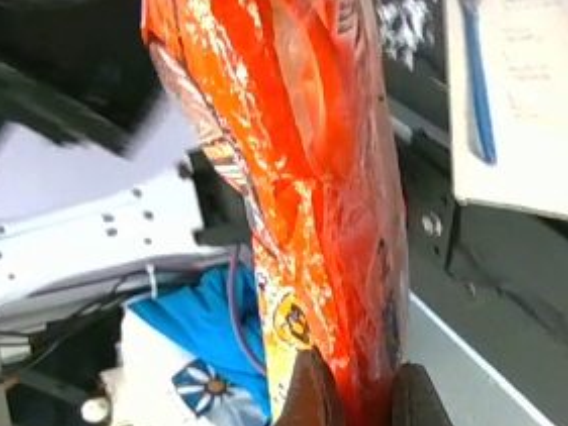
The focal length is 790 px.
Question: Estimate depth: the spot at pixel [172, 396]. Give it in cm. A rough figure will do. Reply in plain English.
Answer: In this image, the depth of the spot at pixel [172, 396] is roughly 87cm.

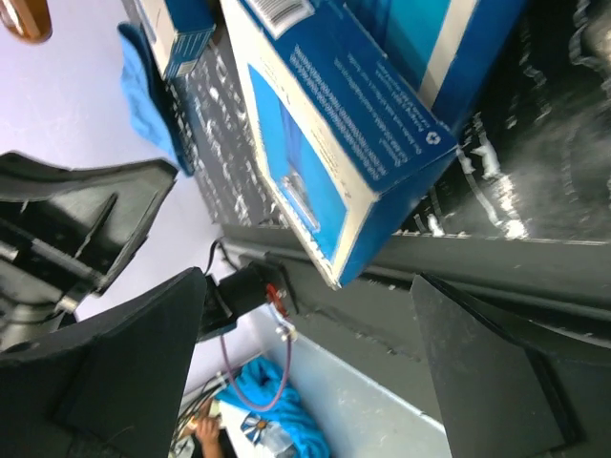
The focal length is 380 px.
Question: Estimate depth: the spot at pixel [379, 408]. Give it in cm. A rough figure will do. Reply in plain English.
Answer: In this image, the depth of the spot at pixel [379, 408] is roughly 39cm.

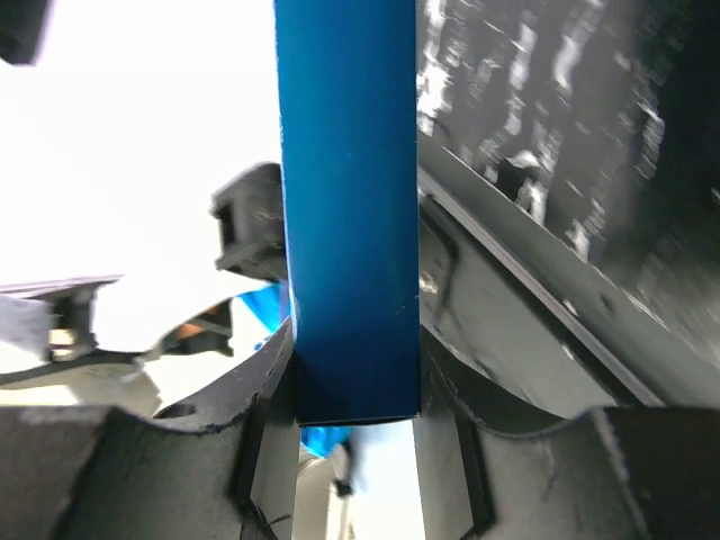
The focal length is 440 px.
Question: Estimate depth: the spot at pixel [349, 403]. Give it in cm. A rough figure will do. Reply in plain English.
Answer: In this image, the depth of the spot at pixel [349, 403] is roughly 11cm.

